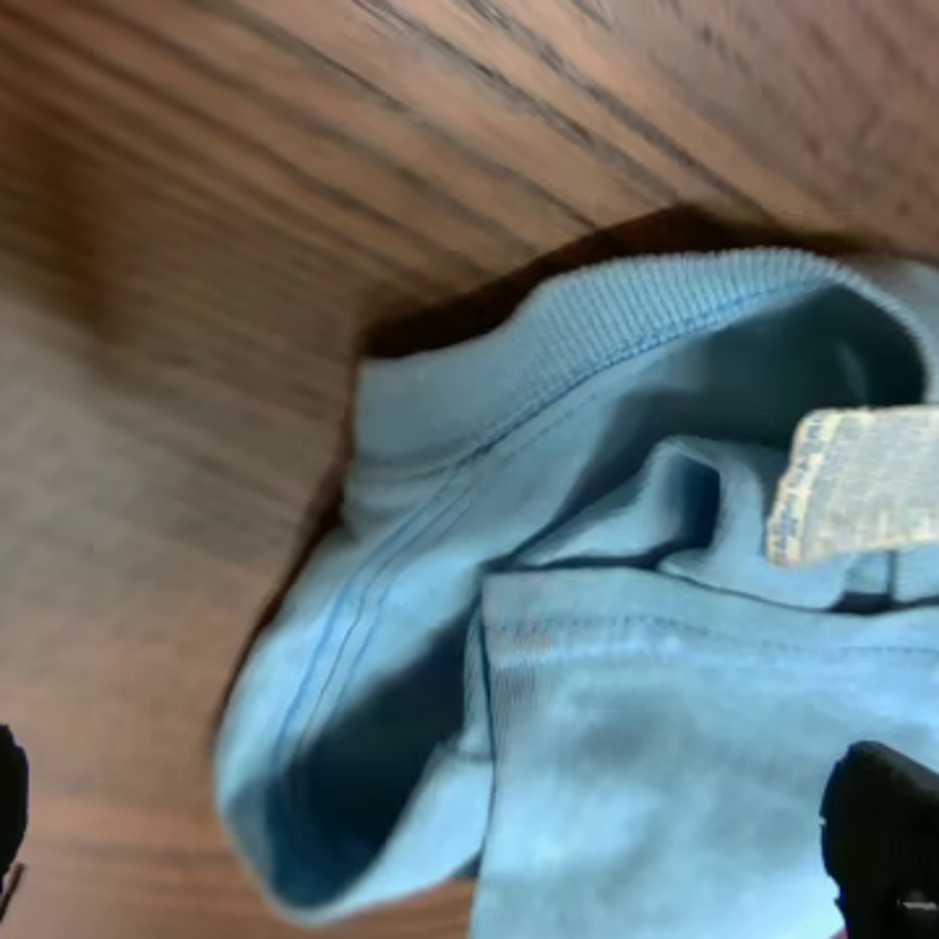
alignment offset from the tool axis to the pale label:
7 centimeters right; 2 centimeters up
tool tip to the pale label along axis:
4 centimeters
